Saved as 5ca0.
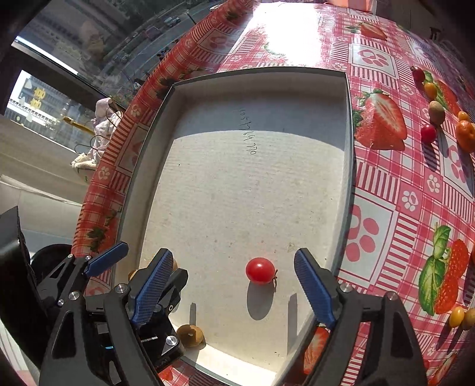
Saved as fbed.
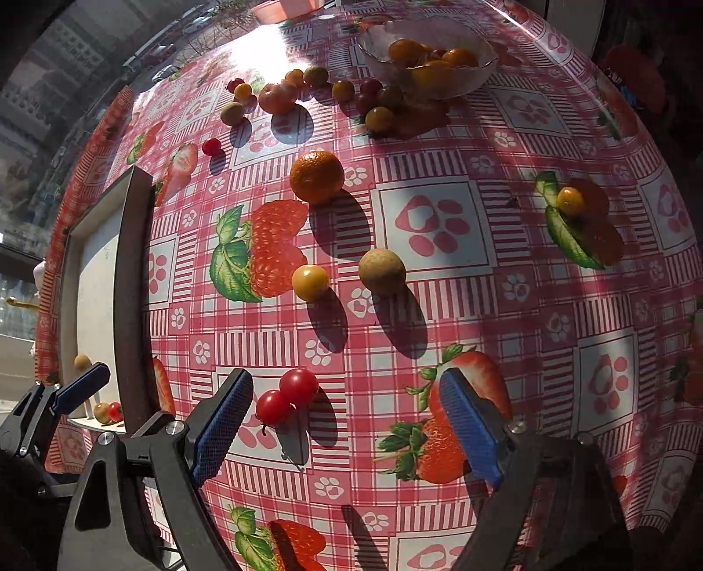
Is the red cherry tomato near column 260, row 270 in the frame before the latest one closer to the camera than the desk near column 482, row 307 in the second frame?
yes
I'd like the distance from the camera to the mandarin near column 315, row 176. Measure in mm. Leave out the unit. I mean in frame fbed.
158
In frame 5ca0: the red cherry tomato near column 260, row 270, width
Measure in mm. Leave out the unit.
22
